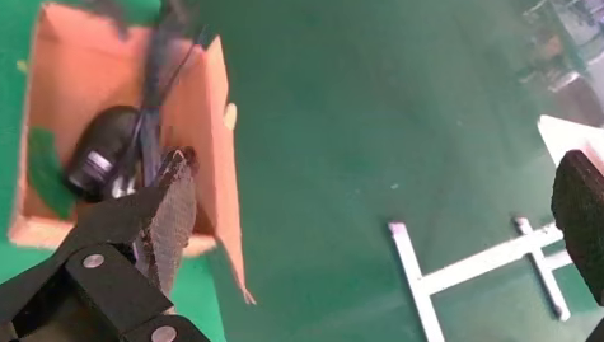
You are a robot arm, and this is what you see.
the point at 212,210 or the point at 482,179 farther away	the point at 482,179
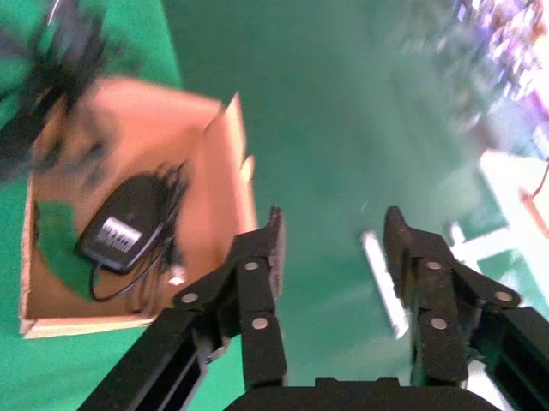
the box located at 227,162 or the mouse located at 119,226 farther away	the box
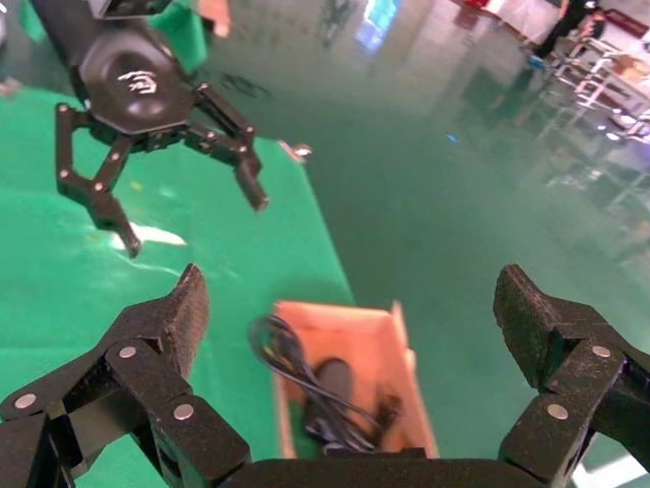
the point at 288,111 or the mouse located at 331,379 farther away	the point at 288,111
